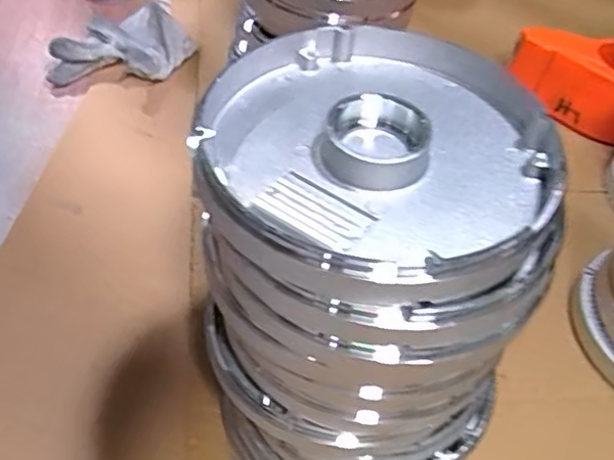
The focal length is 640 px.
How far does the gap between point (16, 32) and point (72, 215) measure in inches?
9.87

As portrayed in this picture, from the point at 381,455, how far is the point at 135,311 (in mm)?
207

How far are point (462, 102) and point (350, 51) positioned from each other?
0.054 meters

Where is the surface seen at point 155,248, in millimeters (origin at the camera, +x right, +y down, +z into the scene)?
(-111, 14, 466)

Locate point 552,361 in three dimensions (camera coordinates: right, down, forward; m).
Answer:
(0.165, 0.089, 0.439)

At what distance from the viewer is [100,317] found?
0.430 m

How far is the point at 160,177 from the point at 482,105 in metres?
0.306

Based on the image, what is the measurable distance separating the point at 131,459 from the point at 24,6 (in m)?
0.484

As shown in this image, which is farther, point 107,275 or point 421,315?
point 107,275

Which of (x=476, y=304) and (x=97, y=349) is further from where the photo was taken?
(x=97, y=349)

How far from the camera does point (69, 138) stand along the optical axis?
21.26 inches

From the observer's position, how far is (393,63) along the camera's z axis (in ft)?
0.951

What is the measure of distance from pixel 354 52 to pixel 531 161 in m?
0.092

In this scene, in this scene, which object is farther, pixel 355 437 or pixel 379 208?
pixel 355 437

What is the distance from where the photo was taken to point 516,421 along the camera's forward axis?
0.400 meters

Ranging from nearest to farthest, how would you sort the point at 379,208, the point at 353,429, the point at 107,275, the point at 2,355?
the point at 379,208 → the point at 353,429 → the point at 2,355 → the point at 107,275

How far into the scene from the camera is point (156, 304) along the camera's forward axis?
43.6 centimetres

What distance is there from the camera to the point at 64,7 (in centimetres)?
64.6

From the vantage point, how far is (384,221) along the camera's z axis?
23.1 cm

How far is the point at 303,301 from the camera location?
0.217 meters

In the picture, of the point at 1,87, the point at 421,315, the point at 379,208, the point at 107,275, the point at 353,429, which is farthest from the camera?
the point at 1,87

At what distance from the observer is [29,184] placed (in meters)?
0.499

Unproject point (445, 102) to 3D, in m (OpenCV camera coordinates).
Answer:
(0.060, -0.055, 0.281)
